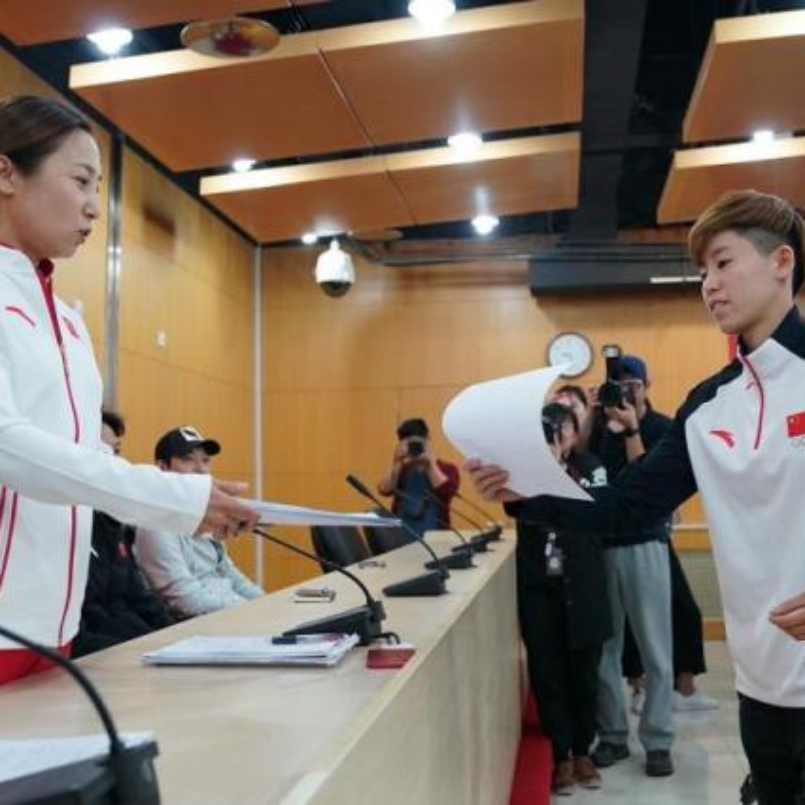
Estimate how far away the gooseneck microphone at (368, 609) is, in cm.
135.7
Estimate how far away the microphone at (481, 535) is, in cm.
385.7
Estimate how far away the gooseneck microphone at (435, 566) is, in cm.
200.2
